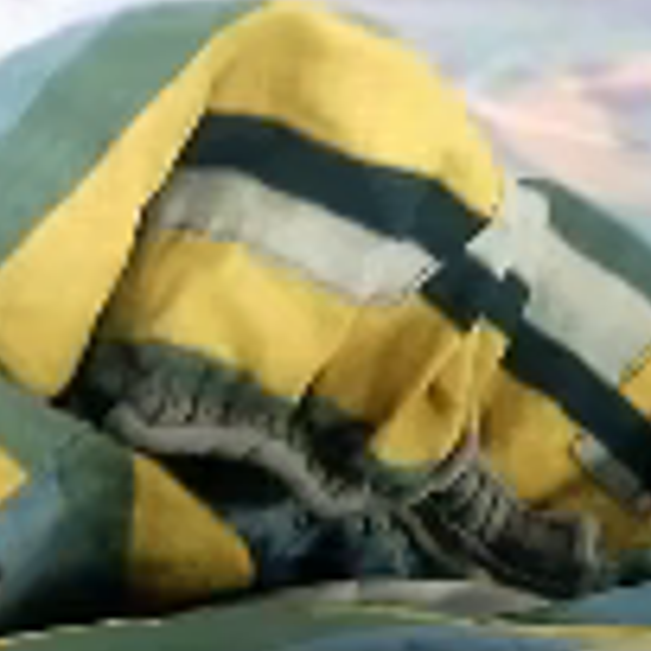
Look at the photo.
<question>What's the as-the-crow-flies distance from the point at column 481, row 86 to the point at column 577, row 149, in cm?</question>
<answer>Around 3.6 centimetres, point to point.</answer>
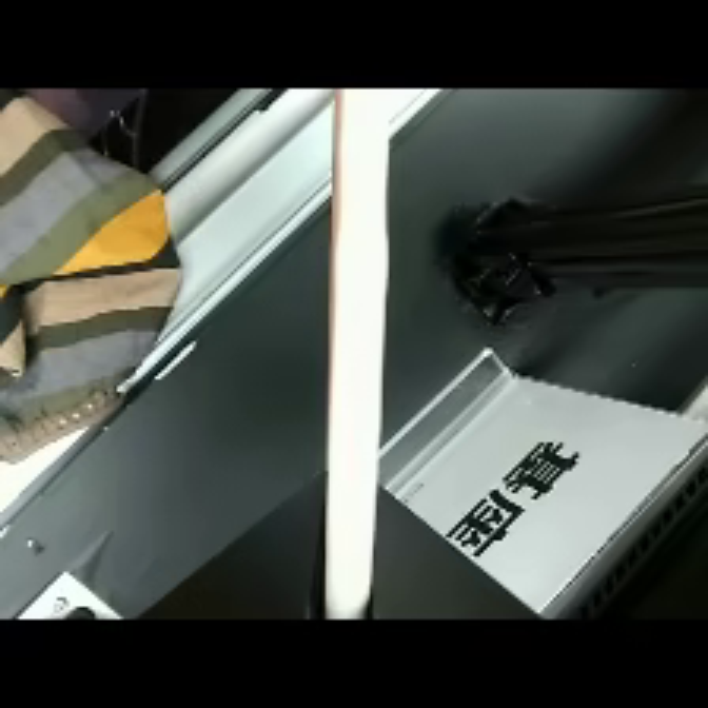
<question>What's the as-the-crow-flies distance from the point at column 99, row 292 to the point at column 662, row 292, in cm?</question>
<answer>Around 34.3 centimetres, point to point.</answer>
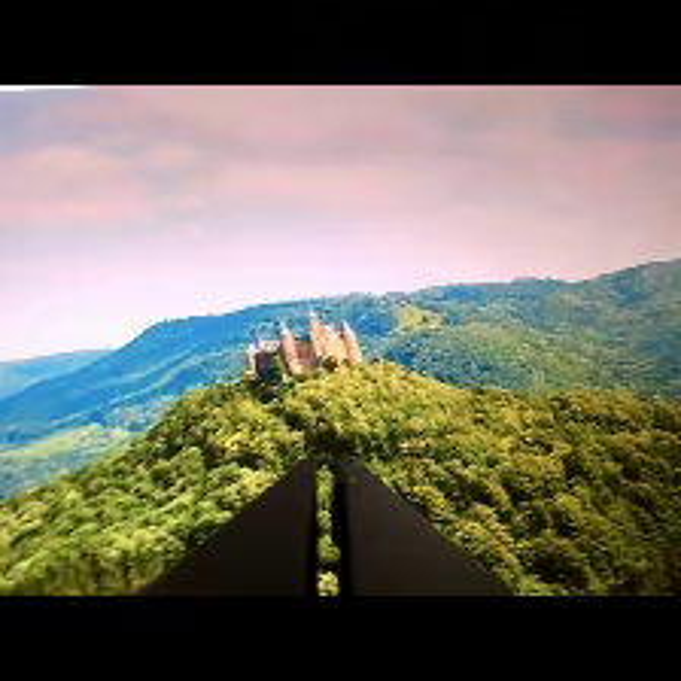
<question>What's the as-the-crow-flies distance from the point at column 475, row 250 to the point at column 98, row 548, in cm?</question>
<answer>Around 44.7 centimetres, point to point.</answer>
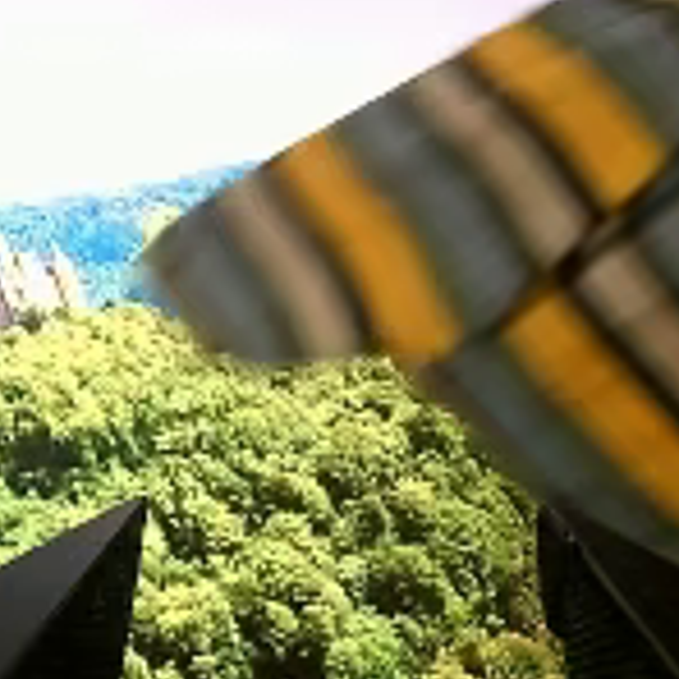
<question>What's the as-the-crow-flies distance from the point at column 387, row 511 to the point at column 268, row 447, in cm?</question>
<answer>Around 7.2 centimetres, point to point.</answer>
